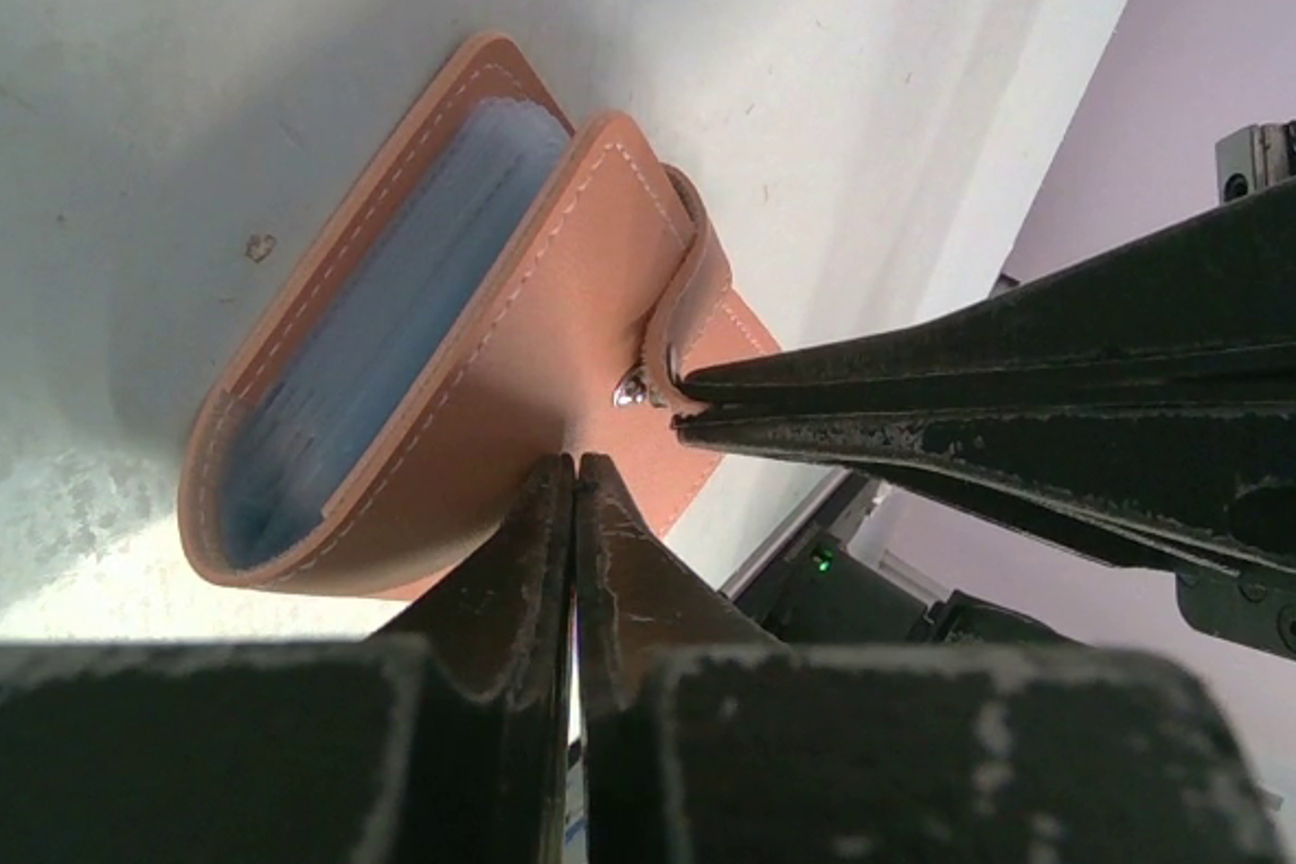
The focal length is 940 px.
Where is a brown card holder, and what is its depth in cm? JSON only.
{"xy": [606, 303], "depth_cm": 12.8}
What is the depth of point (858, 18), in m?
0.220
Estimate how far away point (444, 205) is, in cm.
12.8
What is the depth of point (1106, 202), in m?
0.598
